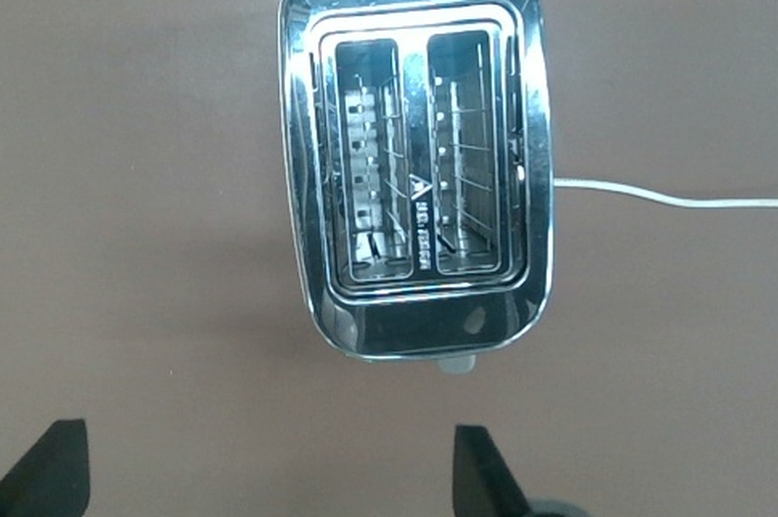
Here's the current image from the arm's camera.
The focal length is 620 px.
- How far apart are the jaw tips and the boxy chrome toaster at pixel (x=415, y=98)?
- 0.245 m
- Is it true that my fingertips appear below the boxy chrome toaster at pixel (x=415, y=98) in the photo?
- yes
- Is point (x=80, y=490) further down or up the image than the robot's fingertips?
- down
